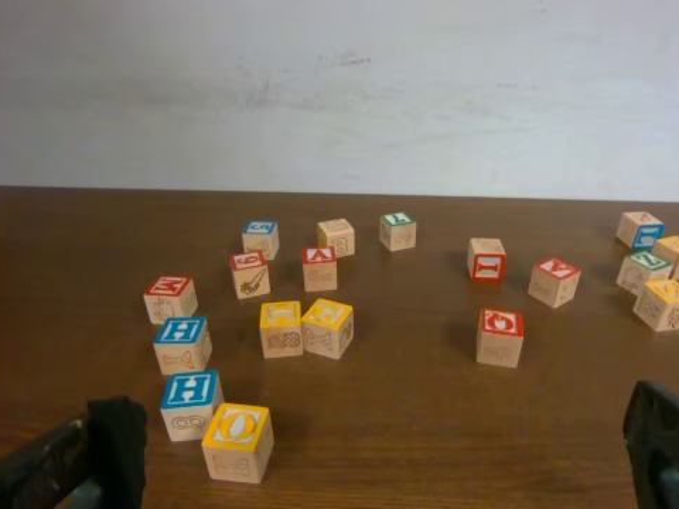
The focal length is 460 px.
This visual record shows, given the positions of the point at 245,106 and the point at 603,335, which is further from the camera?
the point at 245,106

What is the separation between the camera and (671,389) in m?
0.313

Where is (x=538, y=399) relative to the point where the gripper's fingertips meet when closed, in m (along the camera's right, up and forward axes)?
(0.132, -0.067, 0.213)

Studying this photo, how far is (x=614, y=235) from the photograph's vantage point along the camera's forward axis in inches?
20.06

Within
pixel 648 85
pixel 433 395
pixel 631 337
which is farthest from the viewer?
pixel 648 85

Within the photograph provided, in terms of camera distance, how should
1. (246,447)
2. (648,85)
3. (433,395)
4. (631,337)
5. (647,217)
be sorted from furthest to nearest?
(648,85), (647,217), (631,337), (433,395), (246,447)

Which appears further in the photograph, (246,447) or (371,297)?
(371,297)

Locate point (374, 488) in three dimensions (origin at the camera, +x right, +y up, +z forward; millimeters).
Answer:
(20, -133, 259)

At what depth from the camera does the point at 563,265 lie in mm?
401

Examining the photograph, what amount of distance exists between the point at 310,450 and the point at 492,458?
11.1 centimetres

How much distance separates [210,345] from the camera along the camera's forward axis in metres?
0.356

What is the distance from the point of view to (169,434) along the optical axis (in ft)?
0.964

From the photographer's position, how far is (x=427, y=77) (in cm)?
54.0

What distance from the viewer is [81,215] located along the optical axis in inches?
22.92

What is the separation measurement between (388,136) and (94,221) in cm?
37.3

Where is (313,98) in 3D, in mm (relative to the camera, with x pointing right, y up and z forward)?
(-31, 192, 567)

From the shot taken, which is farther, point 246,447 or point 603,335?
point 603,335

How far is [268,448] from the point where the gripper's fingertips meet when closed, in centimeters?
20.0

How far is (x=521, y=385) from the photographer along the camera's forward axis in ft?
1.051

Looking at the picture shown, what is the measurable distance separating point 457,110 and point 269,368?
39.0cm

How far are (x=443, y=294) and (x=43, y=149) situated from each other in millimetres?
568

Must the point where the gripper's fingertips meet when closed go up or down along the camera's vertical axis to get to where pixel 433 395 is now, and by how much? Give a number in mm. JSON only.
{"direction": "down", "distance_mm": 64}

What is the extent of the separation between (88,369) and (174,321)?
0.239ft

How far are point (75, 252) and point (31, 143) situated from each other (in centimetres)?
23.6

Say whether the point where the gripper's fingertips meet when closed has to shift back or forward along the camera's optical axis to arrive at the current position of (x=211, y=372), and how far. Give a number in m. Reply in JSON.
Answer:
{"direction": "forward", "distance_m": 0.204}

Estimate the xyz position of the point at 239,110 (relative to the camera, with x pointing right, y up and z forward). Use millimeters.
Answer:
(-124, 180, 585)

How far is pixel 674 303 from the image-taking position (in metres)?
0.349
